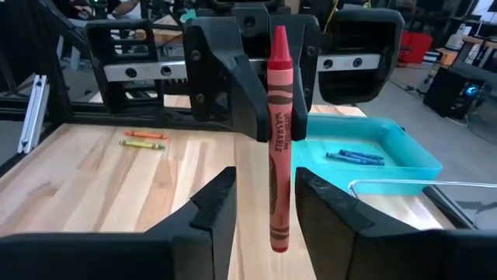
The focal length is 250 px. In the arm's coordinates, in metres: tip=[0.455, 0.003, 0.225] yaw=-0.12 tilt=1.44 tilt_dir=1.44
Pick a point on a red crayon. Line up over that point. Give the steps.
Red crayon: at (278, 140)
Going straight down, the gripper lands at: (270, 181)
Gap right in the image ≈ 0.000 m
Gap up in the image ≈ -0.006 m (measured in the arm's xy plane; from this camera angle, the point appears above the landing spot)
Image right, in the arm's axes = (cos(yaw), sin(yaw)) = (cos(-0.12), sin(-0.12)) = (0.993, -0.120)
Image up, in the arm's axes = (-sin(yaw), cos(yaw)) = (0.120, 0.993)
Move = gap right × image right + gap up × image up = 0.000 × (0.993, -0.120) + (-0.006) × (0.120, 0.993) = (-0.001, -0.006) m
New position = tip + move = (0.455, 0.003) + (-0.001, -0.006) = (0.454, -0.003) m
Length of the move = √((-0.001)² + (-0.006)²) = 0.006 m
Lined up to begin with (within 0.02 m)? 0.006 < 0.02, so yes
